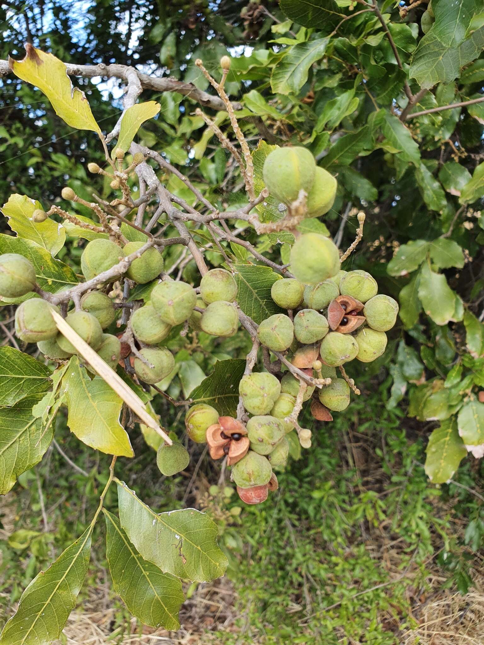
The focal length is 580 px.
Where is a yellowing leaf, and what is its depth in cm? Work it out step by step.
Position in the image: (55, 87)
Edges: (25, 45), (99, 133)
Apparent size = √((99 - 25)² + (133 - 45)²) = 115 px
Real size ≈ 5.6 cm
Distance from the camera = focal length × real size / apparent size = 580 × 5.6 / 115 = 28.2 cm
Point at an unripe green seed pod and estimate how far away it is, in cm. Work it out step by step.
Position in the image: (288, 173)
Edges: (274, 196), (304, 148)
Apparent size = √((304 - 274)² + (196 - 148)²) = 57 px
Real size ≈ 1.9 cm
Distance from the camera = focal length × real size / apparent size = 580 × 1.9 / 57 = 19.3 cm
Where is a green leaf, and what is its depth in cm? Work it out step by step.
Position in the image: (141, 580)
Edges: (102, 509), (175, 629)
Apparent size = √((175 - 102)² + (629 - 509)²) = 140 px
Real size ≈ 7.0 cm
Distance from the camera = focal length × real size / apparent size = 580 × 7.0 / 140 = 29.0 cm
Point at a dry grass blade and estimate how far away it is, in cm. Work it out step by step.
Position in the image: (109, 376)
Edges: (52, 311), (171, 444)
Apparent size = √((171 - 52)² + (444 - 311)²) = 178 px
Real size ≈ 6.2 cm
Distance from the camera = focal length × real size / apparent size = 580 × 6.2 / 178 = 20.2 cm
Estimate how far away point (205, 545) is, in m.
0.277
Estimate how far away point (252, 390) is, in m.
0.230
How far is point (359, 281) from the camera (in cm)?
24.7
